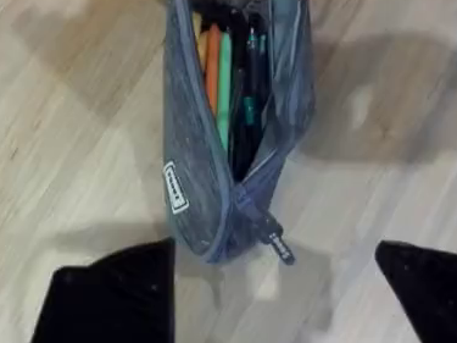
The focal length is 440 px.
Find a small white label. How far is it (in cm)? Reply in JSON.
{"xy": [178, 203], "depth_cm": 33.3}
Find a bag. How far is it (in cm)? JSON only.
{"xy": [222, 219], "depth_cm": 29.3}
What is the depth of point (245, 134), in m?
0.357
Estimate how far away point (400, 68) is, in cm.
40.4
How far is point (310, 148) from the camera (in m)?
0.391
